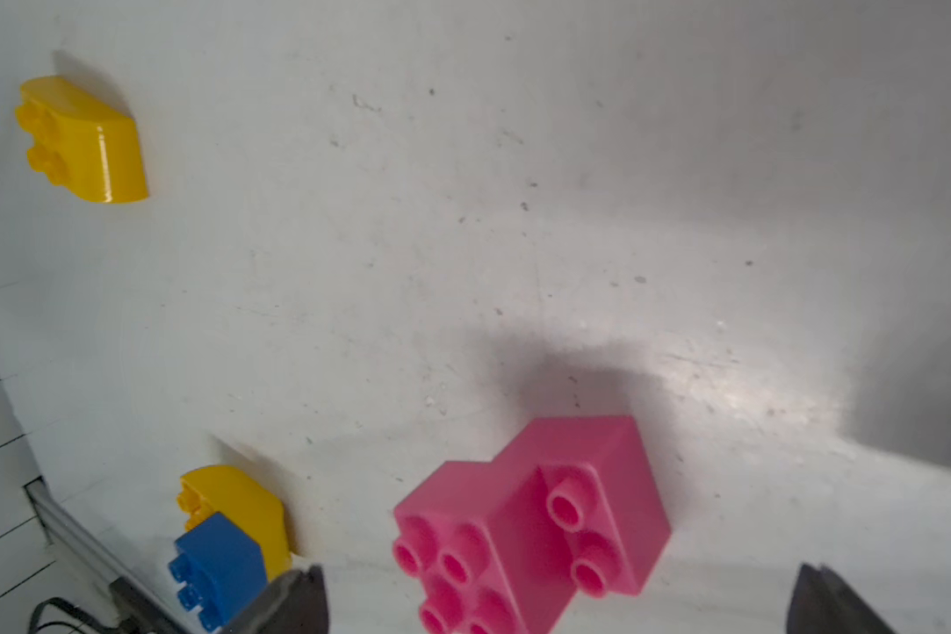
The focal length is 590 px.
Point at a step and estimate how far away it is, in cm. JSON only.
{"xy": [530, 529], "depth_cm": 12.9}
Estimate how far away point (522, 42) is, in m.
0.12
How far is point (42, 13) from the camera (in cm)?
23.5
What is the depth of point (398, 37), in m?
0.14
